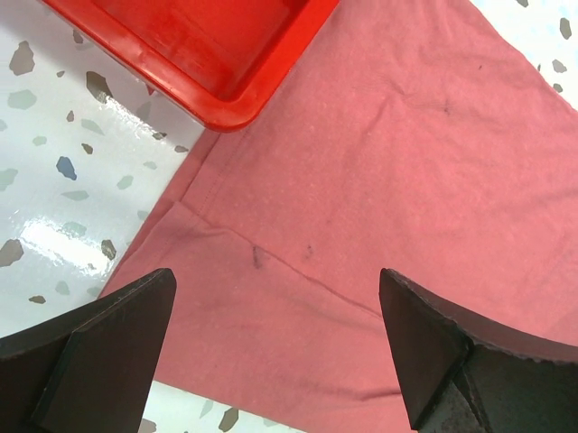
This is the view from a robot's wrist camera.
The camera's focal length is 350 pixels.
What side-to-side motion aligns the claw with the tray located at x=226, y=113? 25 millimetres to the left
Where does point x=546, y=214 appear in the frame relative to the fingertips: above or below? above
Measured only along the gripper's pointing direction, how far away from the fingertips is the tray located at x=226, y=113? 75 millimetres
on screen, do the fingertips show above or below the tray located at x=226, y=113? below
